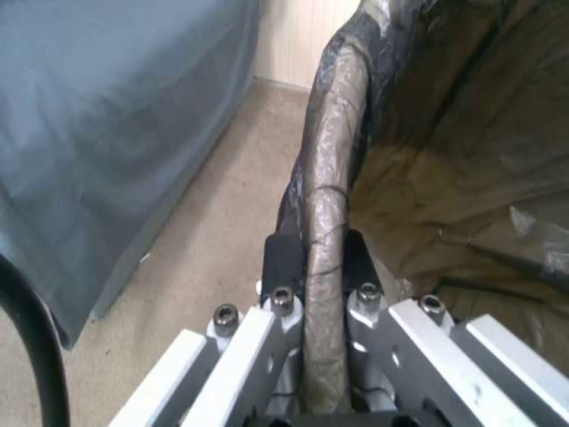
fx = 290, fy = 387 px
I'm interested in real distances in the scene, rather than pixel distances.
Euclidean point 233,24–point 237,198: 11.8 inches
direct distance point 133,172–point 208,133: 9.1 inches
measured depth of point 233,24: 25.9 inches
point 330,239 camera distance: 4.1 inches
